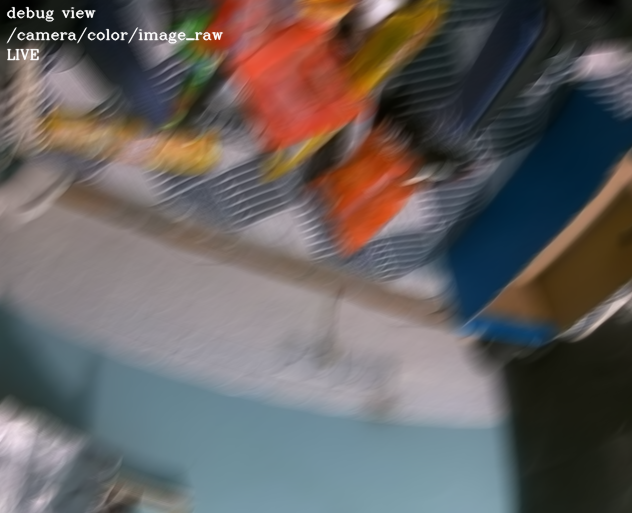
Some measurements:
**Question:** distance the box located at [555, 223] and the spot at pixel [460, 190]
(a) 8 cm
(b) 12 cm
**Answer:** (b) 12 cm

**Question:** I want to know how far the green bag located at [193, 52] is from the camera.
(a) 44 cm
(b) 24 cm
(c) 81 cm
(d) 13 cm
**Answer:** (b) 24 cm

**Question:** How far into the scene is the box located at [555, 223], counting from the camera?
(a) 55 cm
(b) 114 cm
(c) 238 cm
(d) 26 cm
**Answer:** (d) 26 cm

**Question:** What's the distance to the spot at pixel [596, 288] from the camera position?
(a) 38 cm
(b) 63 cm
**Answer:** (a) 38 cm

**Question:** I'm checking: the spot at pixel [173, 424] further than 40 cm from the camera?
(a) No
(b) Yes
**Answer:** (b) Yes

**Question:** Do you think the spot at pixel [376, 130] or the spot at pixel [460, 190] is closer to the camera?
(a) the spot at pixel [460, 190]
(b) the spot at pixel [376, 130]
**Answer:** (b) the spot at pixel [376, 130]

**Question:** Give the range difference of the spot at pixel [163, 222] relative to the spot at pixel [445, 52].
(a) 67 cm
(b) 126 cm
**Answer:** (a) 67 cm

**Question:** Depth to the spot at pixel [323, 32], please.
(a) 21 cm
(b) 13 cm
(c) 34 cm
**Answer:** (a) 21 cm

